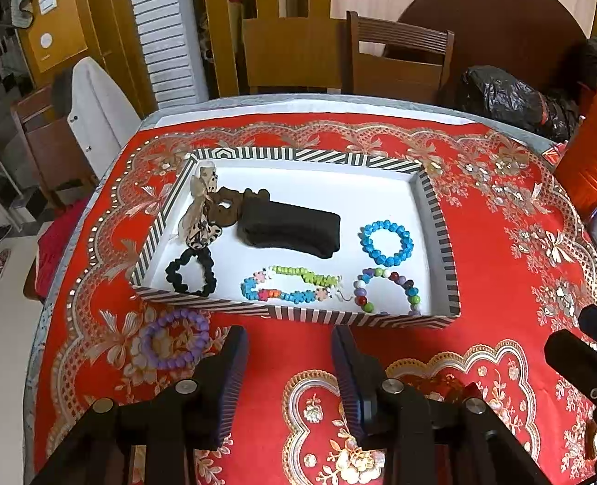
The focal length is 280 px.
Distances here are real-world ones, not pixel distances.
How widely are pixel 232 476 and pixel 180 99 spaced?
1.216 m

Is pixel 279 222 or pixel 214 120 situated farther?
pixel 214 120

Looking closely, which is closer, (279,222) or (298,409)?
(298,409)

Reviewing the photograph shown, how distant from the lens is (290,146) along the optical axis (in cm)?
44.2

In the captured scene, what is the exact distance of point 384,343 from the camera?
25.4 cm

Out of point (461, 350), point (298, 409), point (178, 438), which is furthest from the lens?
point (461, 350)

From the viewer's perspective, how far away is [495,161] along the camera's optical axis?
0.456 meters

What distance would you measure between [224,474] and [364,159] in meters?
0.399

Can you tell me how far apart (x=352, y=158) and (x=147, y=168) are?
33.1 cm

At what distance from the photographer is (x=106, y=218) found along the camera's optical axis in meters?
0.352

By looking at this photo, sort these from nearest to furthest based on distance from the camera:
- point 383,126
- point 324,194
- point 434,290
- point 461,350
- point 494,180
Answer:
1. point 461,350
2. point 434,290
3. point 324,194
4. point 494,180
5. point 383,126

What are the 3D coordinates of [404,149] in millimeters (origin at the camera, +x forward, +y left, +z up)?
(449, -183, 163)

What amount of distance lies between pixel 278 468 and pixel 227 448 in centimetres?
4.8

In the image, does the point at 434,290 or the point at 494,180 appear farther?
the point at 494,180

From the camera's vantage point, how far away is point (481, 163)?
44.3 cm

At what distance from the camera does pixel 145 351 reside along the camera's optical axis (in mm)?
242

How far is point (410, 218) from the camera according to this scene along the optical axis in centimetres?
34.8

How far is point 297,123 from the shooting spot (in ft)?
1.604

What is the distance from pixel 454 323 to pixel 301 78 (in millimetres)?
941

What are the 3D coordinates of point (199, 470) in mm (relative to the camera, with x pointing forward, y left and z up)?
(177, 86, -197)

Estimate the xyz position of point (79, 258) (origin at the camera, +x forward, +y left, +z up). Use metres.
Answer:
(0.309, 0.305, -0.017)

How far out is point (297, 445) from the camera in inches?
7.77

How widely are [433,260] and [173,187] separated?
330 millimetres
